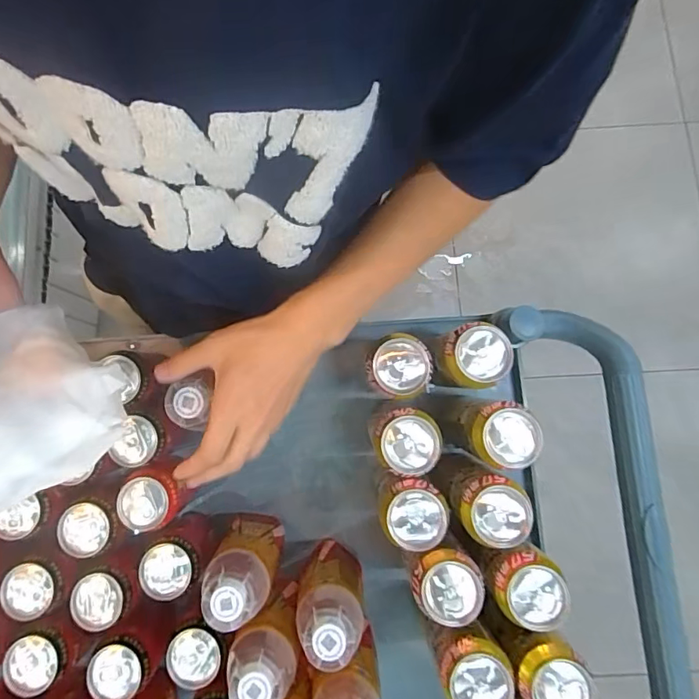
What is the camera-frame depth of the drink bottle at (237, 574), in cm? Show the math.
Opposite edges: (258, 515), (221, 633)
Physical size across the view ≈ 13.0 cm
Apparent size = sqrt((258 - 221)^2 + (633 - 515)^2) = 124 px
Focal length ≈ 490 px
Distance from the camera = focal length * physical size / apparent size = 490 * 13.0 / 124 = 51.4 cm
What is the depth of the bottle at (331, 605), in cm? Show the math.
Opposite edges: (331, 539), (331, 673)
Physical size across the view ≈ 13.8 cm
Apparent size = 673 - 539 = 134 px
Distance from the camera = focal length * physical size / apparent size = 490 * 13.8 / 134 = 50.5 cm
